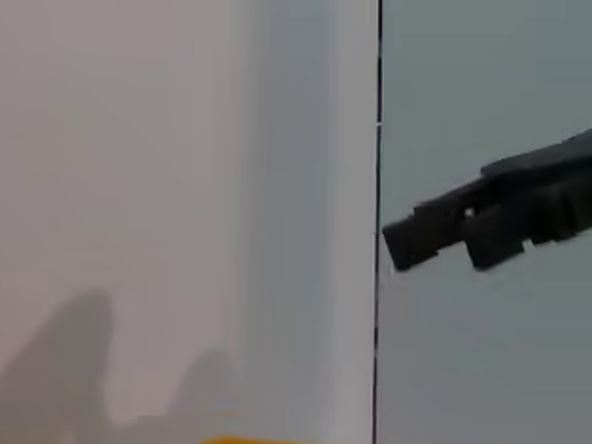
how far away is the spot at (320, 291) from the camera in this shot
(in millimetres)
876 millimetres.
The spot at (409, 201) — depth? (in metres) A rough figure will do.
0.92 metres.
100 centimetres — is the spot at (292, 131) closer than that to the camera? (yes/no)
Yes.
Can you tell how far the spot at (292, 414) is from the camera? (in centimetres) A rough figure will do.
85 centimetres.
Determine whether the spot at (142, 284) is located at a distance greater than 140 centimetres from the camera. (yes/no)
No.
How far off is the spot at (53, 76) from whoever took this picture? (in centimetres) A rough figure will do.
66 centimetres.
